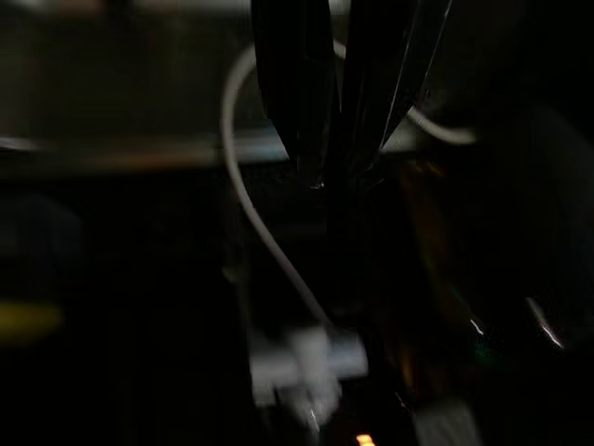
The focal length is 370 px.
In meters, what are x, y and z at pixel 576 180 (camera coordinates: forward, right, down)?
(0.372, 0.290, -0.051)

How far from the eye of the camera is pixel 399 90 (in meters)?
0.067

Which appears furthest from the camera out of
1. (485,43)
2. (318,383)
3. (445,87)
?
(445,87)

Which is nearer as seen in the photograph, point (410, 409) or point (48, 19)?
point (48, 19)

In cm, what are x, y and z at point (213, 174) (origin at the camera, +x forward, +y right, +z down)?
(43.9, -9.6, -6.7)

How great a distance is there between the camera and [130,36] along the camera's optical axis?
424mm

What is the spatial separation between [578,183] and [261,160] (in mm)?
342

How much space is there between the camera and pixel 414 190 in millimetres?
510

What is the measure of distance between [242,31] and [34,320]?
1.338 feet

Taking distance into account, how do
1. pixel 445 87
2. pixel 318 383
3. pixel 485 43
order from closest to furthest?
pixel 318 383 → pixel 485 43 → pixel 445 87

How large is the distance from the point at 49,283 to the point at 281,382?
29.5cm

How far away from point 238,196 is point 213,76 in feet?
0.503

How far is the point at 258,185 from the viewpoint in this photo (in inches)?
18.82

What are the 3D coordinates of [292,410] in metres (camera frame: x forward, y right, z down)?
(0.254, -0.001, 0.124)

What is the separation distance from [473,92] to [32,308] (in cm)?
51.7

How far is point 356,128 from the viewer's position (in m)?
0.074

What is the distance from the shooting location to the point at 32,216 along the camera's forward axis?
405 mm

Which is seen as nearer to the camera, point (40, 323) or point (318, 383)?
point (318, 383)

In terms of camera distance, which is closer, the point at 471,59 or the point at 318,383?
the point at 318,383

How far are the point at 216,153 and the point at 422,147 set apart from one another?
265mm

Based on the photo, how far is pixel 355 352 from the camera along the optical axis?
0.875 ft

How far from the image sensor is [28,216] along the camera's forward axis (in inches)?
15.87

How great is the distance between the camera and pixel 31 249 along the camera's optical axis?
394mm
